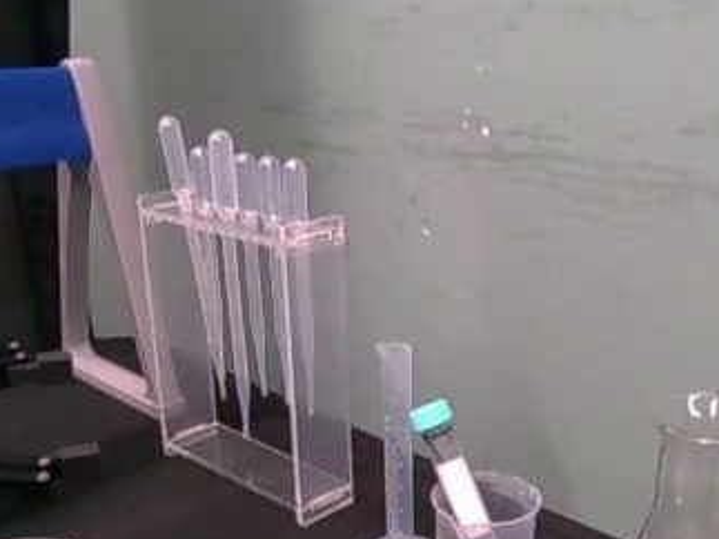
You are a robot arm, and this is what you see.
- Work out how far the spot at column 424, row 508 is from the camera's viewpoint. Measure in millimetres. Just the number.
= 572
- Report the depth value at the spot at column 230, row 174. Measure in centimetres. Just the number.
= 56.9
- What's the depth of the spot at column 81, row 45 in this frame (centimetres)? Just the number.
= 153.4
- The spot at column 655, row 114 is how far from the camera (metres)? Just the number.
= 0.746
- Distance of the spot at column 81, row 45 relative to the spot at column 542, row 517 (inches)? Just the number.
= 49.7
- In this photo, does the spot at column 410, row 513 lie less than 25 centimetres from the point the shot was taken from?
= no
